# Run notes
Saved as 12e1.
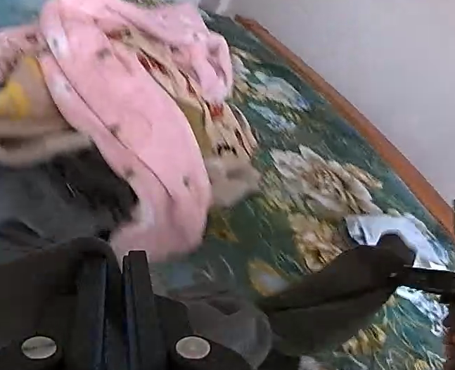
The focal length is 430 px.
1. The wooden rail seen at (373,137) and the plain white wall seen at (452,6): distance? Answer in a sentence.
The estimated distance from the plain white wall seen at (452,6) to the wooden rail seen at (373,137) is 1.20 m.
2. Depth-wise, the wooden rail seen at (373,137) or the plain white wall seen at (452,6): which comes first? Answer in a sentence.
Out of the wooden rail seen at (373,137) and the plain white wall seen at (452,6), closest to the camera is the wooden rail.
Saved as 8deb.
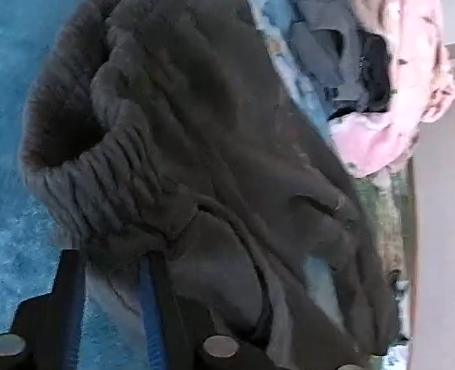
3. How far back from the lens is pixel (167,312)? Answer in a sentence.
From the lens, pixel (167,312) is about 0.09 m away.
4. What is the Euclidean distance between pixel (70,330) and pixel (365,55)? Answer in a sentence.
The segment joining pixel (70,330) and pixel (365,55) has a length of 0.59 m.
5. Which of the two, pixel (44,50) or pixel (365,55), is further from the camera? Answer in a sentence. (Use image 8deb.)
Of the two, pixel (44,50) and pixel (365,55), the farther is pixel (365,55).
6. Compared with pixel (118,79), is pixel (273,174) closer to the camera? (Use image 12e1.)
nope
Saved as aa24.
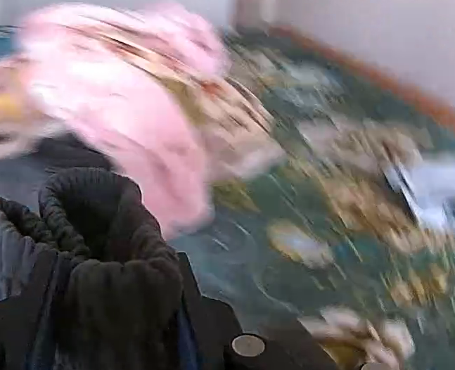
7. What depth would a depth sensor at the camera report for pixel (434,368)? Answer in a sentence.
In camera coordinates, pixel (434,368) has a depth of 0.40 m.
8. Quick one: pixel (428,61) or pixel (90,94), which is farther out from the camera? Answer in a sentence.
When pixel (90,94) and pixel (428,61) are compared by camera distance, the farther is pixel (428,61).
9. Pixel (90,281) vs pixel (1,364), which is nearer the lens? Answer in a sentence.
Of pixel (90,281) and pixel (1,364), nearest the camera position is pixel (1,364).
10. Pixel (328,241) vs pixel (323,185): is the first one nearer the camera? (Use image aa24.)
yep
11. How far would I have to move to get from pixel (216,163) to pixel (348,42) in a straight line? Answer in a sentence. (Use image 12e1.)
The straight-line distance between pixel (216,163) and pixel (348,42) is 2.18 m.
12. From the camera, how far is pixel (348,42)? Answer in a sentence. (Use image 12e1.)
The distance from the camera to pixel (348,42) is 2.54 m.
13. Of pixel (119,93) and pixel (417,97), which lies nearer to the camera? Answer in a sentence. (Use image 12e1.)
Between pixel (119,93) and pixel (417,97), the one closer to the camera is pixel (119,93).
